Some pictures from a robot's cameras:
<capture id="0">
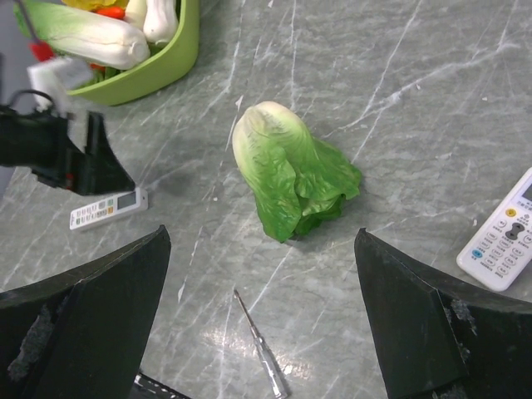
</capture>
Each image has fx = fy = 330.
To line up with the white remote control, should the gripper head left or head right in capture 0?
left
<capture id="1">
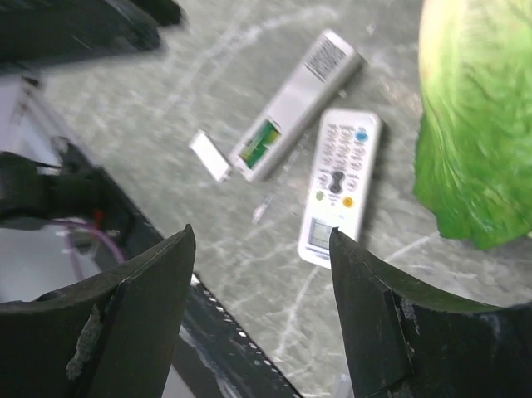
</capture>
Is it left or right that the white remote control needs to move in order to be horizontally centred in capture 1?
left
